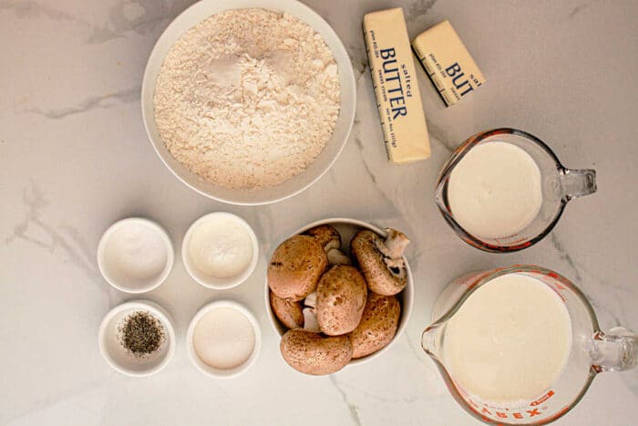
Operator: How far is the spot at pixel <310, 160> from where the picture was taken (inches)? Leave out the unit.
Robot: 23.6
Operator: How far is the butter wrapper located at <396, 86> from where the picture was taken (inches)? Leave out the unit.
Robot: 23.6
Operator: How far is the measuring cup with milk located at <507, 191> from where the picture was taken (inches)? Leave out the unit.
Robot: 23.0
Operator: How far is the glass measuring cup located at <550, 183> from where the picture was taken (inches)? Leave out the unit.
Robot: 22.9
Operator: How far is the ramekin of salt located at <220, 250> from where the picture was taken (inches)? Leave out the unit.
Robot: 24.1
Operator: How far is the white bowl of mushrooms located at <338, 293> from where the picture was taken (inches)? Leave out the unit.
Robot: 20.7
